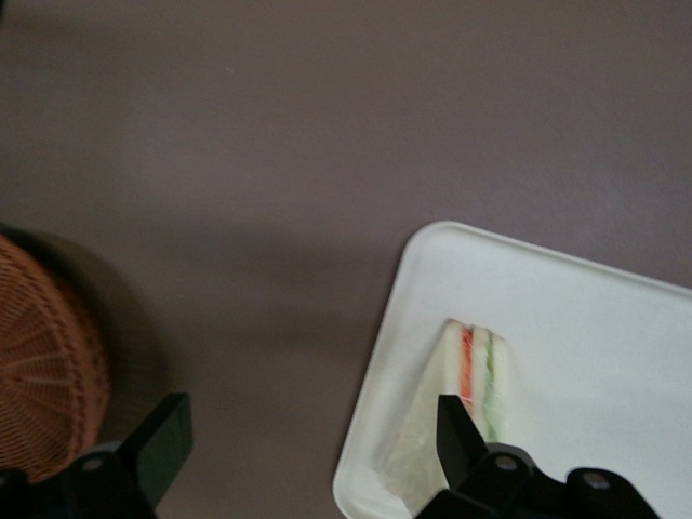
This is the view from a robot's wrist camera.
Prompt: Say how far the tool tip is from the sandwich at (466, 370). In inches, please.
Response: roughly 7.1 inches

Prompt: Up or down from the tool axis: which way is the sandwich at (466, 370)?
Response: down

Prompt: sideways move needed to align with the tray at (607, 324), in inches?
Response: 8.2 inches to the right

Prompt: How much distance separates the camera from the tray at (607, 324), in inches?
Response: roughly 12.5 inches

